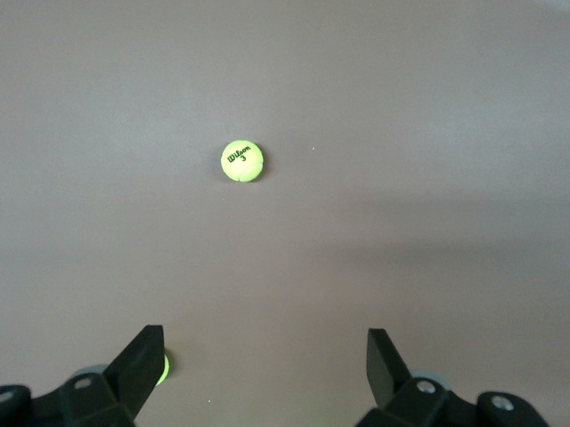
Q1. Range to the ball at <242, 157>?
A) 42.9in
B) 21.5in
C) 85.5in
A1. B)

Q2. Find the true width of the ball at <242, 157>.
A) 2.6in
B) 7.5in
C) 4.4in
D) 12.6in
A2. A)

